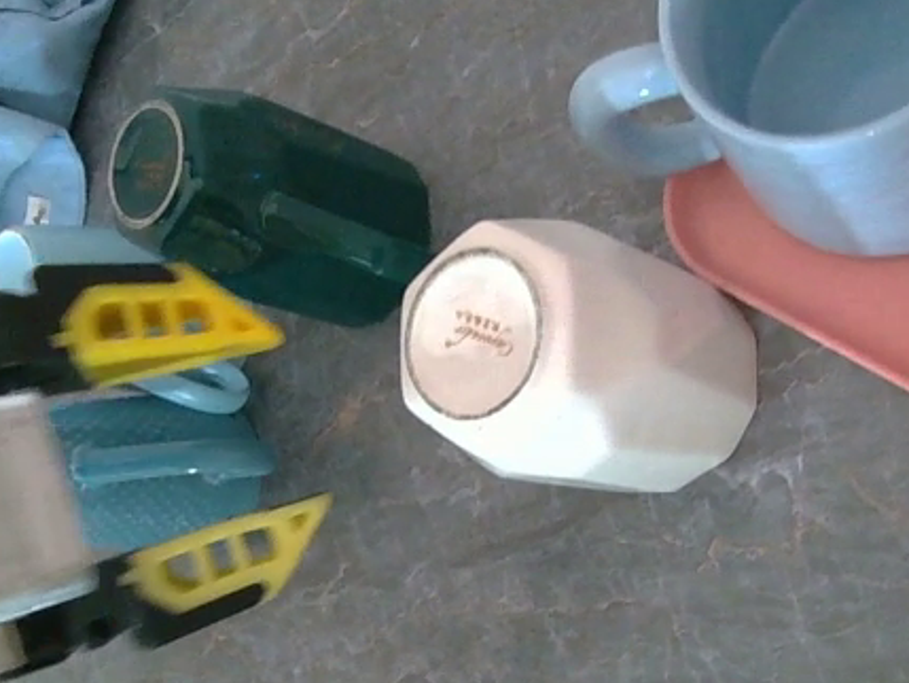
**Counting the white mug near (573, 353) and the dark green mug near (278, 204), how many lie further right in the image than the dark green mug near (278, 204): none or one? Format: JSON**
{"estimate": "one"}

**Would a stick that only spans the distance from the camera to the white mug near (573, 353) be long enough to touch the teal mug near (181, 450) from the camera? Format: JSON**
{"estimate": "no"}

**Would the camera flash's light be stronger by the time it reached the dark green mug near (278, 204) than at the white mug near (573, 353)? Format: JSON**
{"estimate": "no"}

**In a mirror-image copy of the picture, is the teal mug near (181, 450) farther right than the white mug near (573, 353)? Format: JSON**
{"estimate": "yes"}

